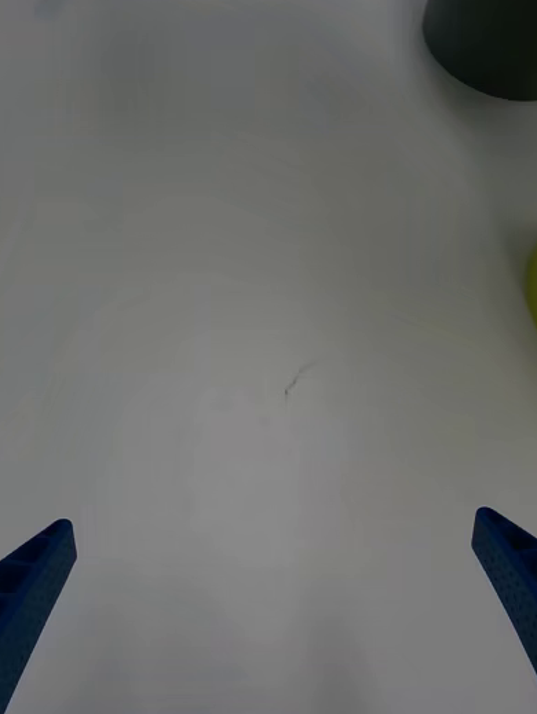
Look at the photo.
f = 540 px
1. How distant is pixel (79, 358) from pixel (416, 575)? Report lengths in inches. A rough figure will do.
around 10 in
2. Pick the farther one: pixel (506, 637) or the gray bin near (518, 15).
the gray bin near (518, 15)
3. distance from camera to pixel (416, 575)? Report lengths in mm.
around 314 mm
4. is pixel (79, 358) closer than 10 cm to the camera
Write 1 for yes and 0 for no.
0
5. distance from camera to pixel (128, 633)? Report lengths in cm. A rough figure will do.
around 28 cm
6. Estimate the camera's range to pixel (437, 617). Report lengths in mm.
around 306 mm
